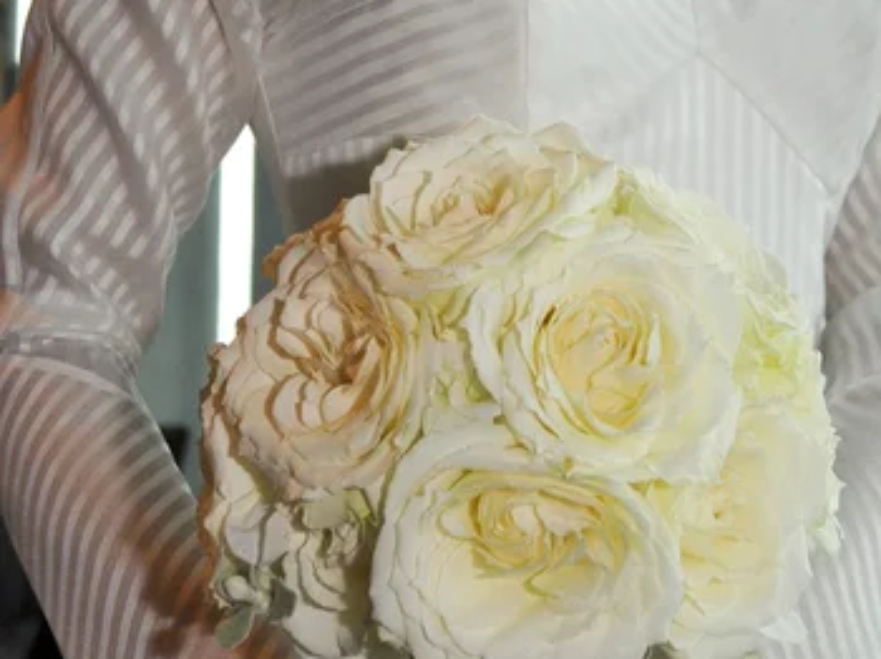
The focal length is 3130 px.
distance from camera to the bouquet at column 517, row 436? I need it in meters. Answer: 1.059 meters.
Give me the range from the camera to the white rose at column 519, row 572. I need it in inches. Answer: Estimated at 41.9 inches.
